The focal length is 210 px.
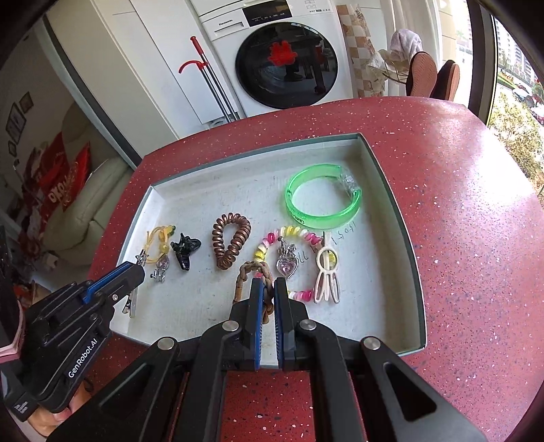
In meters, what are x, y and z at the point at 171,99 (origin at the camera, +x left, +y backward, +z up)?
(0.461, -0.795, 0.647)

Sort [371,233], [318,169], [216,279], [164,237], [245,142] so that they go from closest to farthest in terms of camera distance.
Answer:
[371,233] → [216,279] → [318,169] → [164,237] → [245,142]

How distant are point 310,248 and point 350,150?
12.5cm

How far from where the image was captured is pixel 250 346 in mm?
71

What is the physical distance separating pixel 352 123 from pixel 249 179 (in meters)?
0.178

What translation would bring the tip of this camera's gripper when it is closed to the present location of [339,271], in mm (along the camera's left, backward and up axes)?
(-58, -30, 5)

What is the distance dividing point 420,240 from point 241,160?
21.0 cm

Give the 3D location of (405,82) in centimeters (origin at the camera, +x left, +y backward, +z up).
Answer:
(-52.1, -49.7, 56.3)

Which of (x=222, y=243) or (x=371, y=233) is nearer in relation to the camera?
(x=371, y=233)

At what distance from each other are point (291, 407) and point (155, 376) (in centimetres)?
12.0

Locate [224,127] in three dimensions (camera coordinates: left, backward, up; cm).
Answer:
(8.3, -37.2, 20.7)

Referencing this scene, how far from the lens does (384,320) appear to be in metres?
0.127

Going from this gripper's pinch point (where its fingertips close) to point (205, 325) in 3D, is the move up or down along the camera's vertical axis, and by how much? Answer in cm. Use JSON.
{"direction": "down", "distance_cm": 4.7}

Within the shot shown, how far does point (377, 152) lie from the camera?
0.219 meters

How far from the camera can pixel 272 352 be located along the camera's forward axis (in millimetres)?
139

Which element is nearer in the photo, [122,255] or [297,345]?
[297,345]

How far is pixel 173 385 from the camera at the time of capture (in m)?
0.055

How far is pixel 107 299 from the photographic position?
12.2cm

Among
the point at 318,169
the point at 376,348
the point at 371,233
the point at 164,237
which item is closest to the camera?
the point at 376,348

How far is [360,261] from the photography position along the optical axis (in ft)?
0.515

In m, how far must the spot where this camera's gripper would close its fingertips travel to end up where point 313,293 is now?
0.041

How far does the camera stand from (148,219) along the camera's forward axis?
263 mm

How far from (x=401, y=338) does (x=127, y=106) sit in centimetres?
109.1

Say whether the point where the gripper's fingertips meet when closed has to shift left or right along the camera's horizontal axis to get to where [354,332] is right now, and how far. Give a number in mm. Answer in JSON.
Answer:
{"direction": "right", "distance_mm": 63}

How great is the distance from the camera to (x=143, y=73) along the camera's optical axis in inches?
22.63

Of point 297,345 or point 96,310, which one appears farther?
point 96,310

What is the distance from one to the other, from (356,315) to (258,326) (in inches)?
3.68
